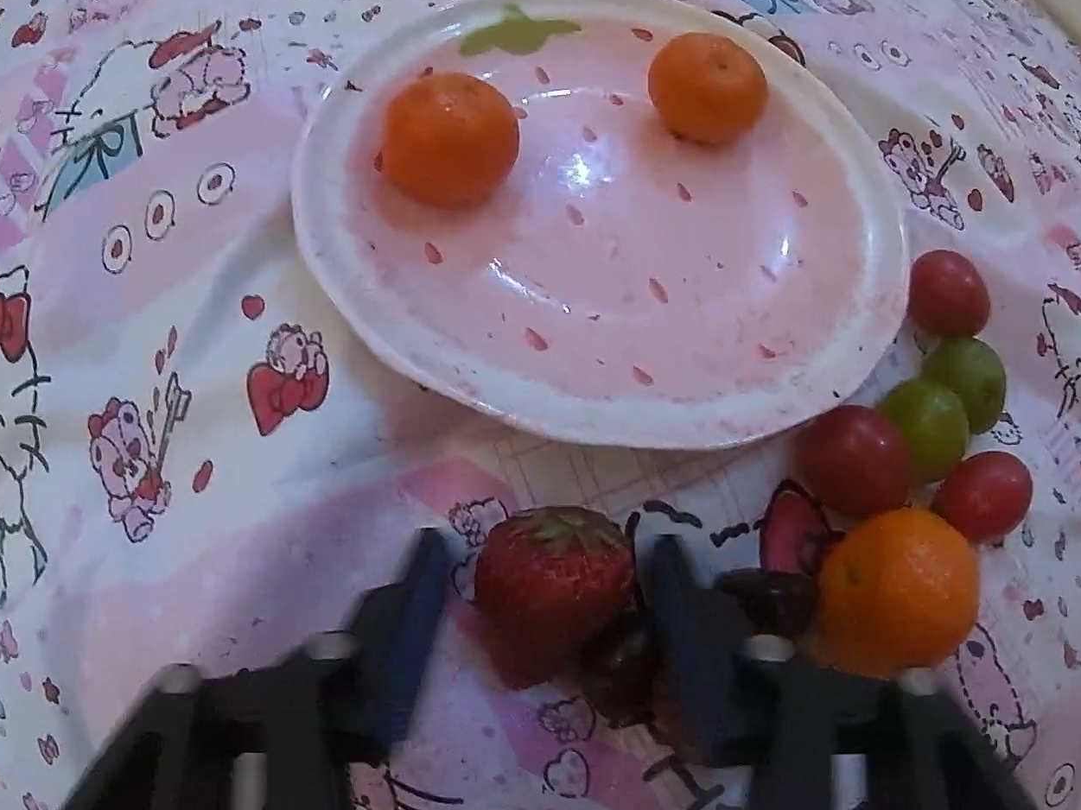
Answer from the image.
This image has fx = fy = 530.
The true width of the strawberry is 0.034 m.
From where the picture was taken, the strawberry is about 0.100 m away.
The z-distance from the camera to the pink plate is 0.128 m.
